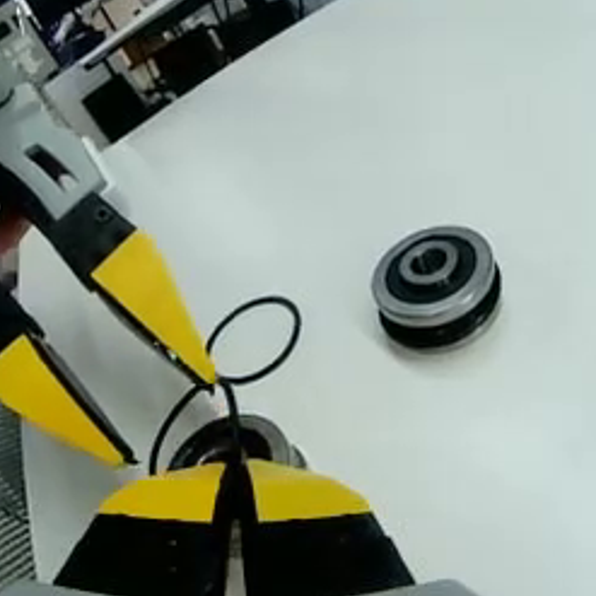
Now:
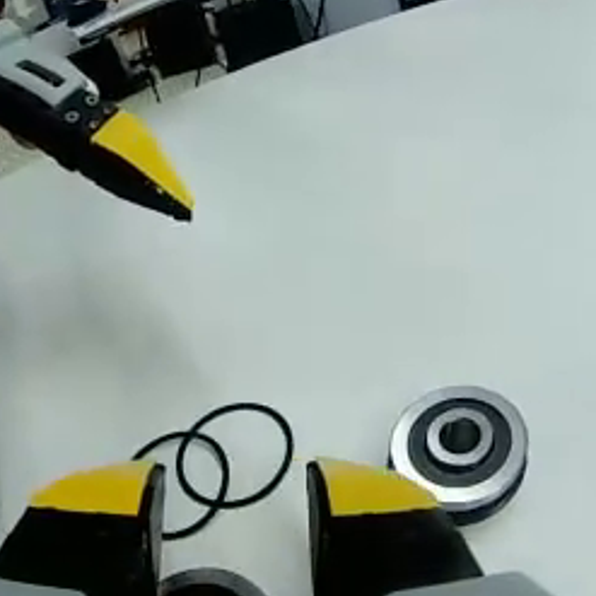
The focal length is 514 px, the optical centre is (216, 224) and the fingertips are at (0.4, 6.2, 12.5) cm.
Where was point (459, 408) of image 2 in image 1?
[427, 243]
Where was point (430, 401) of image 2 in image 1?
[402, 246]
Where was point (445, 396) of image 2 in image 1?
[415, 239]
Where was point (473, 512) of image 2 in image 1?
[447, 327]
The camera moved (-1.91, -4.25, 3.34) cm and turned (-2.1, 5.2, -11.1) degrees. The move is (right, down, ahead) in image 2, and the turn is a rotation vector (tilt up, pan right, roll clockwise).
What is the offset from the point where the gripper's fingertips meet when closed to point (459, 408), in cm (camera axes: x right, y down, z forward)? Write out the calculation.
Match in image 1: (427, 243)
Lens distortion: too large to triangulate
Depth by eye ≈ 13.3 cm
Right of the camera ≈ 7.2 cm
Down from the camera ≈ 5.5 cm
Offset = (right, down, depth) − fingertips = (7.2, 5.5, 13.3) − (0.4, 6.2, 12.5) = (6.8, -0.7, 0.8) cm
Between the fingers? no
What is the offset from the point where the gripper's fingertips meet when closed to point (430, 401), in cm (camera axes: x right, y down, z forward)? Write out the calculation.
Match in image 1: (402, 246)
Lens distortion: too large to triangulate
Depth by eye ≈ 14.1 cm
Right of the camera ≈ 6.6 cm
Down from the camera ≈ 5.4 cm
Offset = (right, down, depth) − fingertips = (6.6, 5.4, 14.1) − (0.4, 6.2, 12.5) = (6.2, -0.8, 1.6) cm
Between the fingers? no
